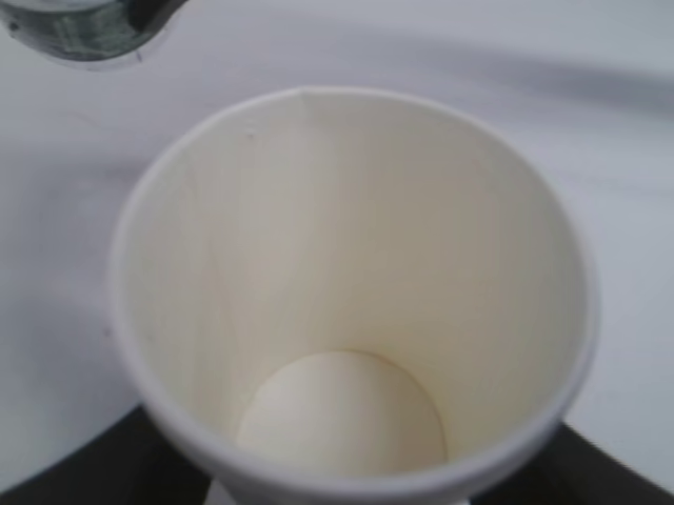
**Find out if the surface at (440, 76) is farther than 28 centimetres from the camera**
Yes

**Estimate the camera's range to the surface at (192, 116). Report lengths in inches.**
Estimated at 12.4 inches.

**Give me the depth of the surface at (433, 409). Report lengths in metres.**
The camera is 0.162 metres from the surface at (433, 409).

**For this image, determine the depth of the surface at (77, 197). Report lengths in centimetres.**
Maybe 25.6 centimetres.

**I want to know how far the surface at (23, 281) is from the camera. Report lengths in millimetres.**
Close to 216 millimetres.

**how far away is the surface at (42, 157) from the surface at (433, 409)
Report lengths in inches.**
They're about 9.6 inches apart.

